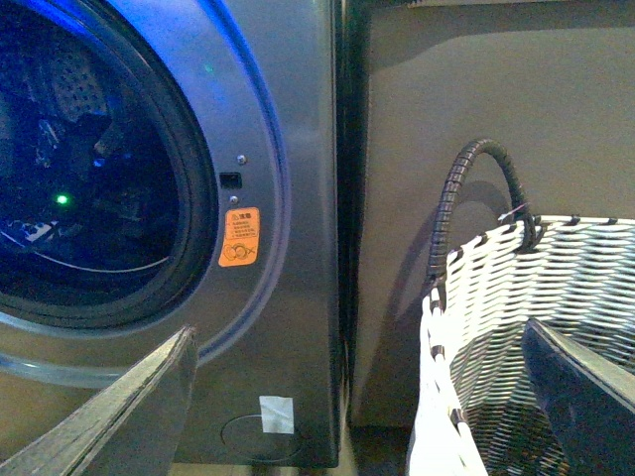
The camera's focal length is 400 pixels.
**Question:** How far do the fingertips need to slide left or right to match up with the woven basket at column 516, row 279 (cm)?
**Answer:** 17.0 centimetres right

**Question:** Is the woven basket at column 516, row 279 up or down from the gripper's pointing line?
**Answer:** down

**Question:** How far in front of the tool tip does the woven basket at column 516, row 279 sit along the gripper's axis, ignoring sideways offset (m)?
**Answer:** 0.214 metres

